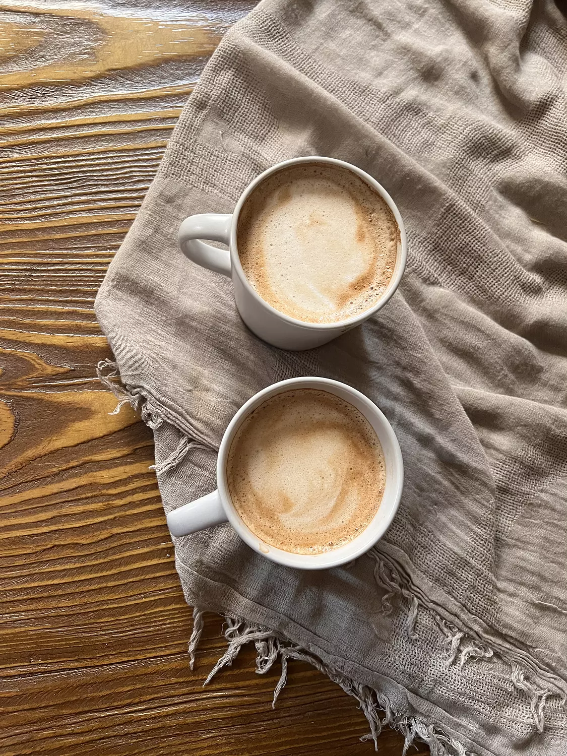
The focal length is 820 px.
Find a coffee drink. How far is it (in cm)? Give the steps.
Pixel: (305, 471)
Endpoints: (295, 390), (316, 553)
Apparent size = sqrt((316 - 295)^2 + (553 - 390)^2) = 164 px
Real size ≈ 7.8 cm
Depth = focal length * real size / apparent size = 820 * 7.8 / 164 = 39.0 cm
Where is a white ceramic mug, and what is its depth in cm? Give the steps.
Pixel: (226, 509)
Endpoints: (169, 527), (398, 450)
Apparent size = sqrt((398 - 169)^2 + (527 - 450)^2) = 242 px
Real size ≈ 11.2 cm
Depth = focal length * real size / apparent size = 820 * 11.2 / 242 = 38.0 cm
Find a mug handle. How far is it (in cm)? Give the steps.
Pixel: (211, 233)
Endpoints: (195, 215), (229, 277)
Apparent size = sqrt((229 - 195)^2 + (277 - 215)^2) = 71 px
Real size ≈ 3.3 cm
Depth = focal length * real size / apparent size = 820 * 3.3 / 71 = 38.1 cm
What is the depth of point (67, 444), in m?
0.427
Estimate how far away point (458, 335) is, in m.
0.434
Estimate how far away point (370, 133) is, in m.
0.427
